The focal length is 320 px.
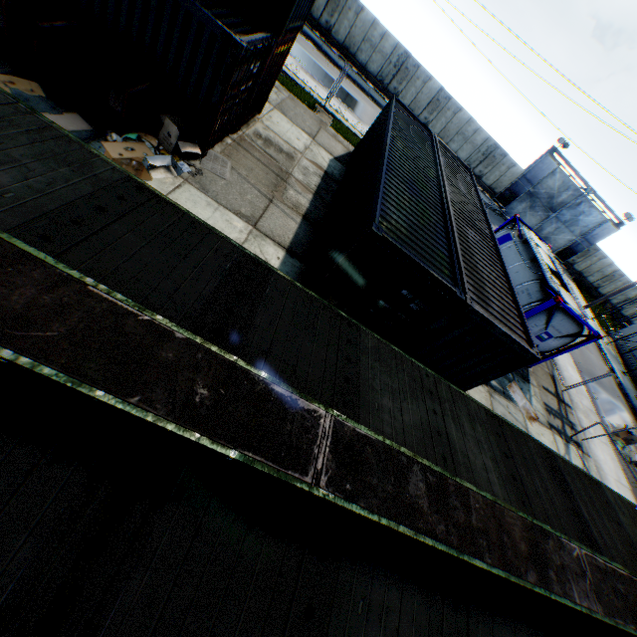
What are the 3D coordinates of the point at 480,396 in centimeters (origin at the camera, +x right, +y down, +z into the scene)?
(562, 272, 1107)

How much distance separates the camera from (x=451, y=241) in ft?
27.4

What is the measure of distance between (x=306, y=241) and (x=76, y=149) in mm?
7664

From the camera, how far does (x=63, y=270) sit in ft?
5.50

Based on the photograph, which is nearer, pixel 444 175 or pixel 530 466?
pixel 530 466

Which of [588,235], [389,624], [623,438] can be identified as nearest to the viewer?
[389,624]

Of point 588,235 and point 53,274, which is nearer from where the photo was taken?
point 53,274

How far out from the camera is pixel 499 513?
263cm

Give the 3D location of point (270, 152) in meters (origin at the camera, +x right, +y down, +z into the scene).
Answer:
(-1.75, -6.02, 11.56)

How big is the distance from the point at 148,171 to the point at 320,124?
11.1 m

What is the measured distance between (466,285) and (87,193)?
7145 mm

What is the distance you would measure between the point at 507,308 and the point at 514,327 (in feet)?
2.43

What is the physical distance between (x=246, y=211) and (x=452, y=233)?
5.87m

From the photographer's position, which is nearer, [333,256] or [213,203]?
[333,256]

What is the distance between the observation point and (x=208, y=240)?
9.23 feet

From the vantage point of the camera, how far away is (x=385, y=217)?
7.00 metres

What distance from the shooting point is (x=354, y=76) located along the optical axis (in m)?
25.8

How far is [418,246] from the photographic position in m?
7.26

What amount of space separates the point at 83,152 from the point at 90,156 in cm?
5

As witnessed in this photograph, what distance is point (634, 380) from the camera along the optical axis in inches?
1032

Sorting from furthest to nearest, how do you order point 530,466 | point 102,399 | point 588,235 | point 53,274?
1. point 588,235
2. point 530,466
3. point 53,274
4. point 102,399

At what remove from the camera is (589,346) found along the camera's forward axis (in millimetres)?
24391

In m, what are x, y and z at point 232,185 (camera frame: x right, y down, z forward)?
(-2.52, -3.88, 9.30)
